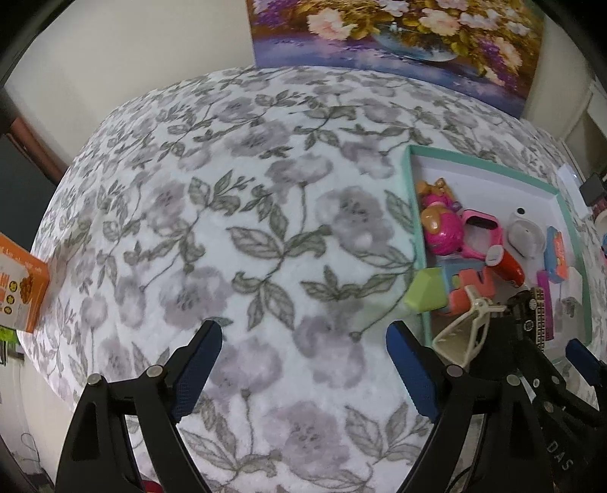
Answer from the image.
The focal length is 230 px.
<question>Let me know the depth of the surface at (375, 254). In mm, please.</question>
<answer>195 mm.</answer>
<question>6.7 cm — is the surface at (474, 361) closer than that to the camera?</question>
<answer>No.</answer>
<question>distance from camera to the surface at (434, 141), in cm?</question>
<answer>23.8 cm.</answer>
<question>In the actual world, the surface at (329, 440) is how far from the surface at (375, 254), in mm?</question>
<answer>162 mm.</answer>
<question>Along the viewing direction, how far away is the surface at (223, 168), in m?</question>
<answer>0.246 m.</answer>
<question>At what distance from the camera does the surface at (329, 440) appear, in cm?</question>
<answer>14.2 cm.</answer>
